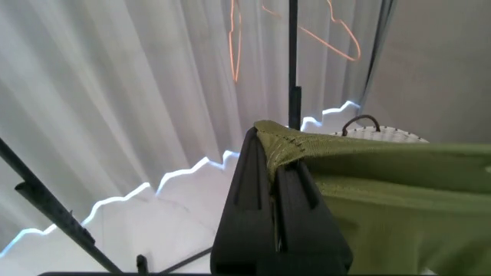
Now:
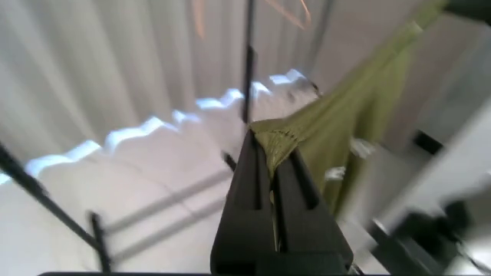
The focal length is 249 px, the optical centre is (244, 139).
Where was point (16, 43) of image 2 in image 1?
[85, 98]
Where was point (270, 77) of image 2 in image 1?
[323, 112]
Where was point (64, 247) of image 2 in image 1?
out of view
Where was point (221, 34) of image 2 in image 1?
[266, 73]
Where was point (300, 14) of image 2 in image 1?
[349, 44]
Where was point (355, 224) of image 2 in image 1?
out of view
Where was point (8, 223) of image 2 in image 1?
[69, 262]
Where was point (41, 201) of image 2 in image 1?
[89, 250]
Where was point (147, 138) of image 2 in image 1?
[194, 177]
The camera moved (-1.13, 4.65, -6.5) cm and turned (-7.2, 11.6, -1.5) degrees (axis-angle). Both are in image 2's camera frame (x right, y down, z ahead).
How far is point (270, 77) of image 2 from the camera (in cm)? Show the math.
Same point in image 1: (323, 112)
Lens distortion: small
Corrected for the turn = (323, 112) rotated by (7.2, -11.6, 1.5) degrees = (272, 83)
Shift in y = 83 - 77 = 6 px, too small to triangulate
Depth ≈ 189.2 cm
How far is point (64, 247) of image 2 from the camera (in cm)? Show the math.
Same point in image 1: out of view, so can't triangulate
Depth ≈ 105.2 cm
